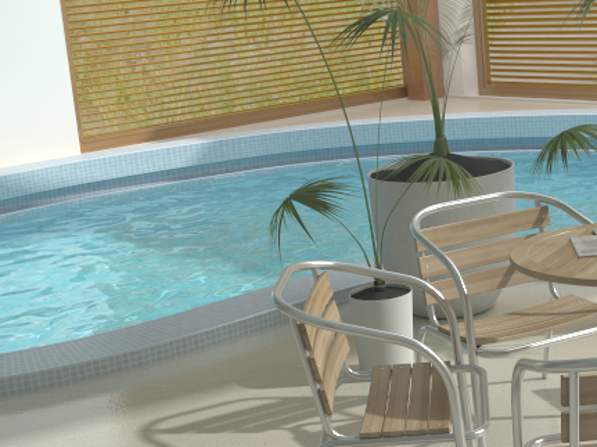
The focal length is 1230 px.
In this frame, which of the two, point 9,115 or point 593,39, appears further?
point 593,39

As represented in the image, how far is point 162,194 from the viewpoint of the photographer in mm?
10840

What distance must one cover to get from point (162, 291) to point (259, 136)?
4.32 m

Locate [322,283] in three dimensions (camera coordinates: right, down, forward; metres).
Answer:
(0.07, 0.17, 3.62)

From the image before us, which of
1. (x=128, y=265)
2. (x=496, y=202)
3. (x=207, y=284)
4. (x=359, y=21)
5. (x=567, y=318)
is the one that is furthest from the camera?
(x=128, y=265)

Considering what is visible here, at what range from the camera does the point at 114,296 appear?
7.47 meters

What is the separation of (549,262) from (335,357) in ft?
2.22

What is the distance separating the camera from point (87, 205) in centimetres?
1066

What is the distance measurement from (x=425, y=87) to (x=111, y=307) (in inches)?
284

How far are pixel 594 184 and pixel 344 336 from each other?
6086 millimetres

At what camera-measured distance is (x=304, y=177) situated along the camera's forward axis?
11.0 m

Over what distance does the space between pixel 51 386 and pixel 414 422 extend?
7.32ft

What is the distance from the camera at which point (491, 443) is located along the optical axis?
3.99 meters

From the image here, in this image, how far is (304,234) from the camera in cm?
866

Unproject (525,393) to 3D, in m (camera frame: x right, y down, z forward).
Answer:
(0.82, 0.62, 4.39)

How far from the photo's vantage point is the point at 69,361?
5117 millimetres

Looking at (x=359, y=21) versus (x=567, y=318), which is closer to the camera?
(x=567, y=318)

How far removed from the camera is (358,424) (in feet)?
14.1

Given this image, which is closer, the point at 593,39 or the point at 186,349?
the point at 186,349

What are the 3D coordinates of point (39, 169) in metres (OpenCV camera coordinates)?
(-2.19, -0.46, 10.75)

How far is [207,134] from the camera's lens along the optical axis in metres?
12.5

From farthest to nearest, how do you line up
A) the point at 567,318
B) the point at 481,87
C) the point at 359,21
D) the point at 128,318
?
the point at 481,87, the point at 128,318, the point at 359,21, the point at 567,318

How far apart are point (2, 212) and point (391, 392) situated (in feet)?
25.2
